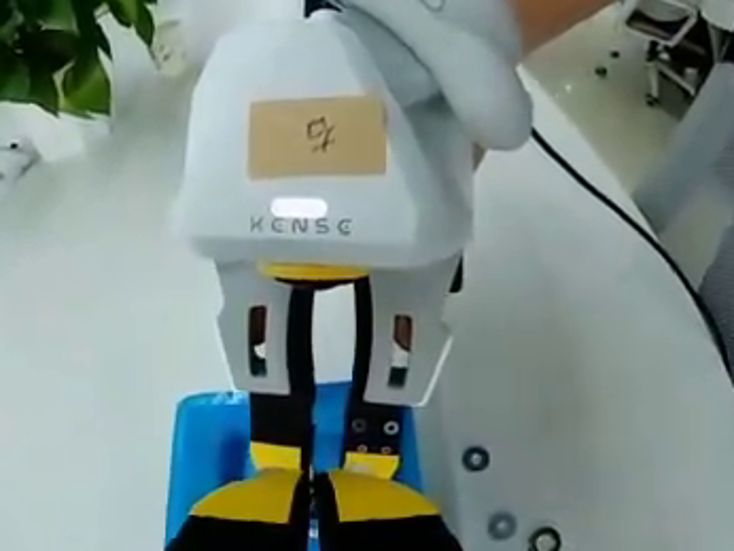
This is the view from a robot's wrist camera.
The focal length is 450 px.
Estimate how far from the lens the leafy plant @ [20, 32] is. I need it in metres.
From the viewpoint of this photo, the leafy plant @ [20, 32] is 0.355 m away.

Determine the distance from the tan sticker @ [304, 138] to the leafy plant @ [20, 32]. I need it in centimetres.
The distance separating the tan sticker @ [304, 138] and the leafy plant @ [20, 32] is roughly 47.3 cm.

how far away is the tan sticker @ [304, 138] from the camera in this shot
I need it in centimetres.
The depth of the tan sticker @ [304, 138] is 7.8 cm.

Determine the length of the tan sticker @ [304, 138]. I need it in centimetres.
The estimated length of the tan sticker @ [304, 138] is 2.5 cm.

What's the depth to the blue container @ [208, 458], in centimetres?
In this image, the depth of the blue container @ [208, 458] is roughly 23.3 cm.

